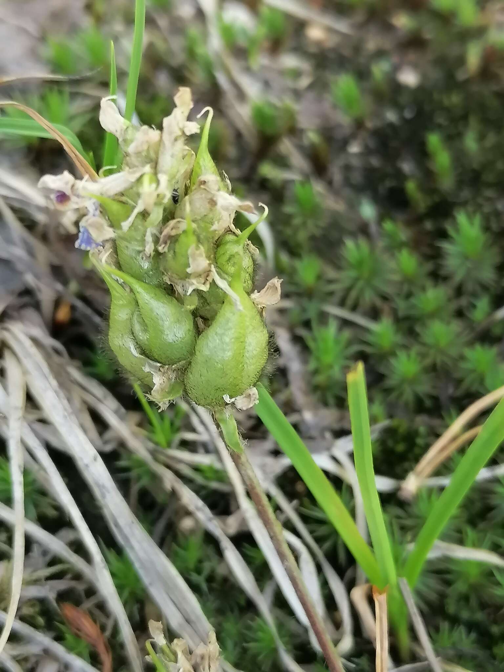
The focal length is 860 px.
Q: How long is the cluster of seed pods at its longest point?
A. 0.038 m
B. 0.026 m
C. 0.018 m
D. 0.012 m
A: A
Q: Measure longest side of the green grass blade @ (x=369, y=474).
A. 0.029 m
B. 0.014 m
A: A
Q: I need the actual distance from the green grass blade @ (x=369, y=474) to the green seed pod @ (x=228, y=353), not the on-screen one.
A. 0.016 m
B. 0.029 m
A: B
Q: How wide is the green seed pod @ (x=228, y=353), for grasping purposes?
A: 0.008 m
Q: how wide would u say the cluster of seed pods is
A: 0.020 m
